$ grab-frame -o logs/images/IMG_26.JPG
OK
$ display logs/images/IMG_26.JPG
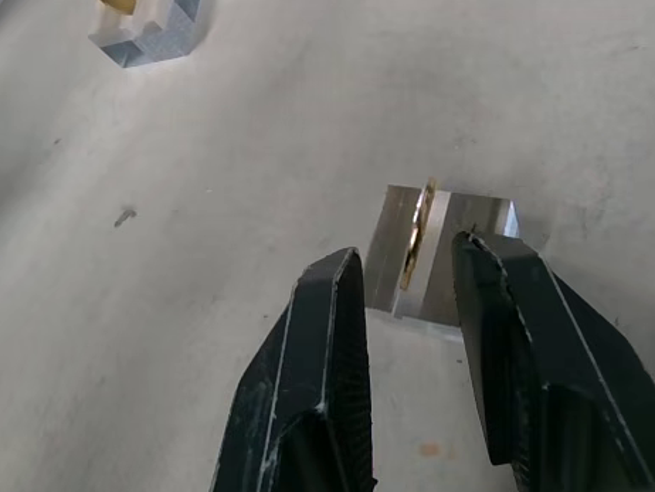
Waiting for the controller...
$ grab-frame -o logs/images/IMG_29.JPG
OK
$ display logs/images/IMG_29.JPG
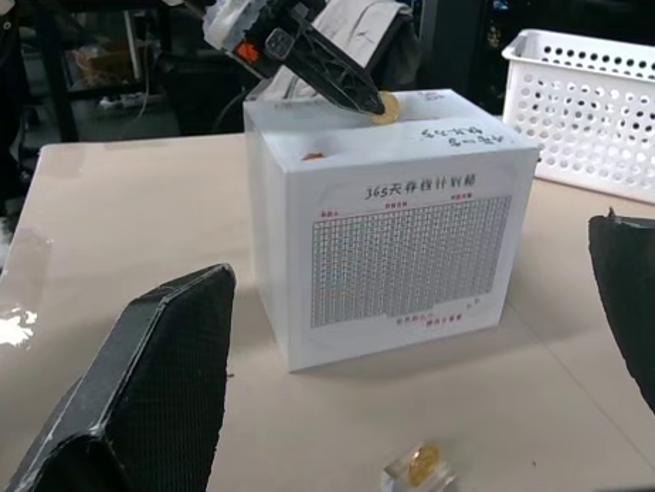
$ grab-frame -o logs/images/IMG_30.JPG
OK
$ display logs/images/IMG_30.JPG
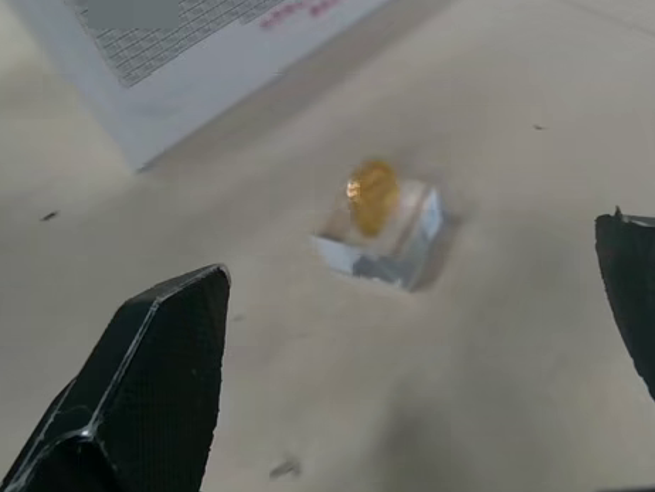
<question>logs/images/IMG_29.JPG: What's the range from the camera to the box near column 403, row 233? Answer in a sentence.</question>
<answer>It's 34.5 cm away.</answer>
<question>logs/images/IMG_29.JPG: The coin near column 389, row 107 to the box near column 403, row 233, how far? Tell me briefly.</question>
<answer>roughly 9.0 cm</answer>
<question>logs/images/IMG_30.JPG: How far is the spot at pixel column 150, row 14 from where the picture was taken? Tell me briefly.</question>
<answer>19.4 cm.</answer>
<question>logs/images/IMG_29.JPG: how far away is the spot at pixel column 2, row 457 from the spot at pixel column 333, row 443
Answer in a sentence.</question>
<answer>It's about 18.1 cm.</answer>
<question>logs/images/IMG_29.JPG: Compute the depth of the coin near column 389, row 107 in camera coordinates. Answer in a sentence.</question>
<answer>Its depth is about 37.3 cm.</answer>
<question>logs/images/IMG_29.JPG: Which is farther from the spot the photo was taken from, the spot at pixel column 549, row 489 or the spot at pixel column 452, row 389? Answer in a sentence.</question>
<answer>The spot at pixel column 452, row 389 sits farther back.</answer>
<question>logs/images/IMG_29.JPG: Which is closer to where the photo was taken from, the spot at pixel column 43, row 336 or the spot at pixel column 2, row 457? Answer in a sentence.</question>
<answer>It looks like the spot at pixel column 2, row 457 is nearer.</answer>
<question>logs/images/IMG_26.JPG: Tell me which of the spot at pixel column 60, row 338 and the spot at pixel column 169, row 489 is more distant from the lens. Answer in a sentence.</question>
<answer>The spot at pixel column 60, row 338, it's more distant.</answer>
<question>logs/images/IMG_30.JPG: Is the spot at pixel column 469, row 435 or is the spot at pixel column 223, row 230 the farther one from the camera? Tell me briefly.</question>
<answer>Looks like the spot at pixel column 223, row 230.</answer>
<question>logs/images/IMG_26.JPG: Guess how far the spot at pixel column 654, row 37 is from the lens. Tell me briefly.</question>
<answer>About 13.4 cm from the camera.</answer>
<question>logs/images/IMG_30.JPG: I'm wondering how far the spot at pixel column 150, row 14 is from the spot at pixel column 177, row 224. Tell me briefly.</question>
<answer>Approximately 7.4 cm.</answer>
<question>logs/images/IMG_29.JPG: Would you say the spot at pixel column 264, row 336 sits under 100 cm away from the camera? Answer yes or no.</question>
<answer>yes</answer>
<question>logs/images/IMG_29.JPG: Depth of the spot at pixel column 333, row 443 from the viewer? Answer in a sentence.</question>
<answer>I'd say 33.7 cm.</answer>
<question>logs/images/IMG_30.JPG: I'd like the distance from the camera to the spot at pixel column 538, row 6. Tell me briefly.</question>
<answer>Estimated at 25.5 cm.</answer>
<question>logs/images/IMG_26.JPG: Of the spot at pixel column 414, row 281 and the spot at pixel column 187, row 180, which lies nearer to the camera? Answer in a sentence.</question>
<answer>The closer one is the spot at pixel column 414, row 281.</answer>
